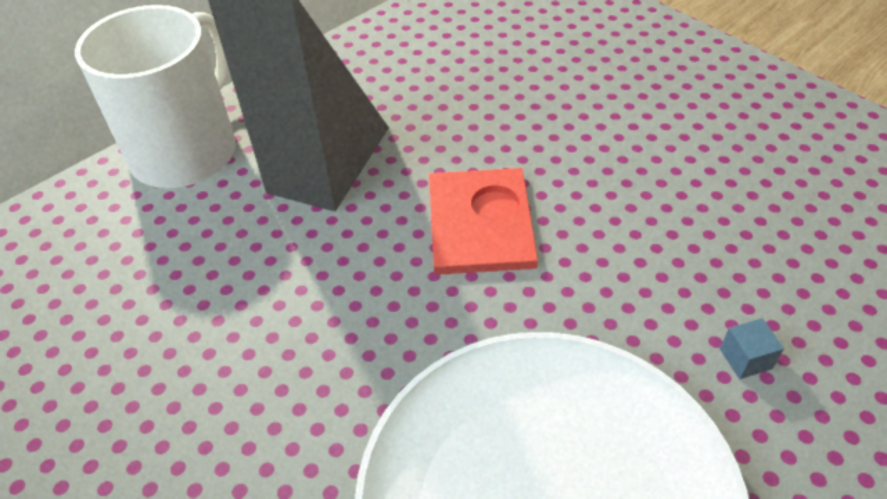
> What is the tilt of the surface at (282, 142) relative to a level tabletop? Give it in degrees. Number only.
90
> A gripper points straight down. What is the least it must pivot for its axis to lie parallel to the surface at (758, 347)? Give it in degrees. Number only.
89
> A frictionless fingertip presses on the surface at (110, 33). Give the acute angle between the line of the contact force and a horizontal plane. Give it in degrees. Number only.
0
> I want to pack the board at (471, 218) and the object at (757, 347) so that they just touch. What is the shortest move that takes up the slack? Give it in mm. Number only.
130
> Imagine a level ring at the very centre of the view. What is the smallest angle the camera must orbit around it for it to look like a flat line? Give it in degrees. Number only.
50
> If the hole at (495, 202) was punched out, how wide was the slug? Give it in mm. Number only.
36
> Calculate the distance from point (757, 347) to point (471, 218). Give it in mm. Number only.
209
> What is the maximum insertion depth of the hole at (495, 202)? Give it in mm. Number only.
7
